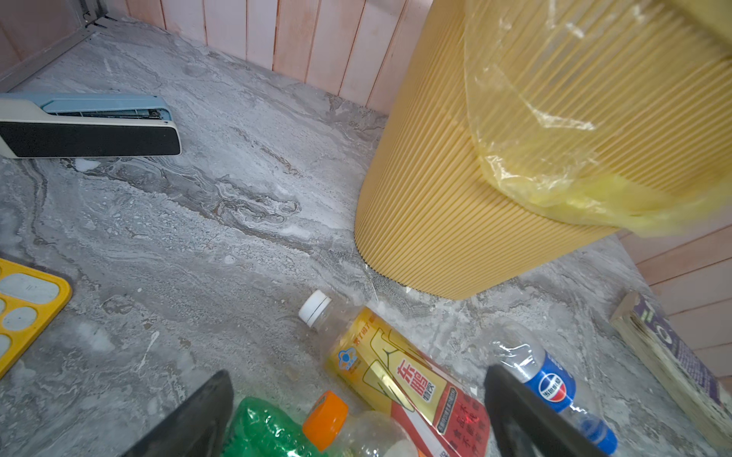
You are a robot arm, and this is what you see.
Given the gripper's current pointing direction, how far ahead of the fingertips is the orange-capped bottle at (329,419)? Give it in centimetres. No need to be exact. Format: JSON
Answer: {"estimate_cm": 4}
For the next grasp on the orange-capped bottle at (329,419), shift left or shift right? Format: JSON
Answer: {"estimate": "left"}
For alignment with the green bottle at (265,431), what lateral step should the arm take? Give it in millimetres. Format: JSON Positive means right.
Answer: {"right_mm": -63}
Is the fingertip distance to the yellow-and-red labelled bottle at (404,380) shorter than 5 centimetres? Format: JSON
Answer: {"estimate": false}
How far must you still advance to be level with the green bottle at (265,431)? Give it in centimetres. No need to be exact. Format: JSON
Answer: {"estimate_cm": 4}
